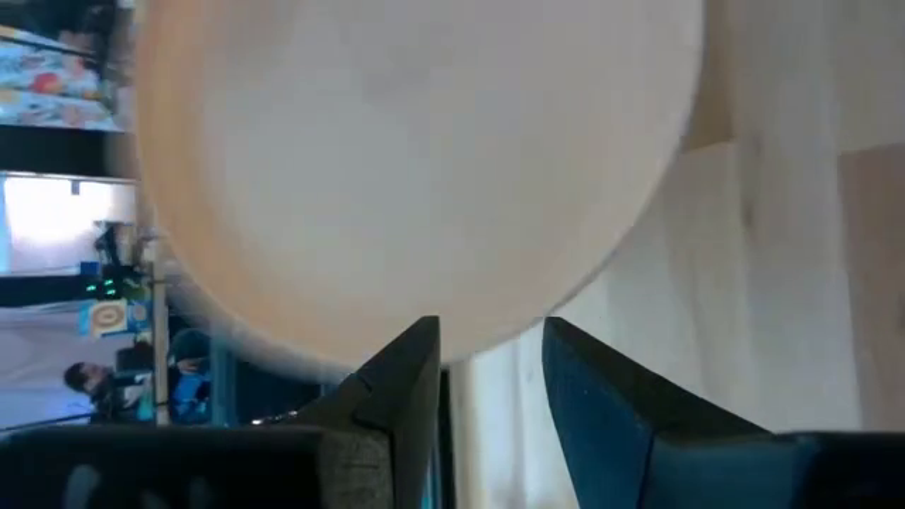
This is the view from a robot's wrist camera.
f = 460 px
To line the gripper up with the tan plate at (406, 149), it should move 1.0 in to the left and 1.5 in up.
The distance from the camera to the tan plate is 5.8 in.
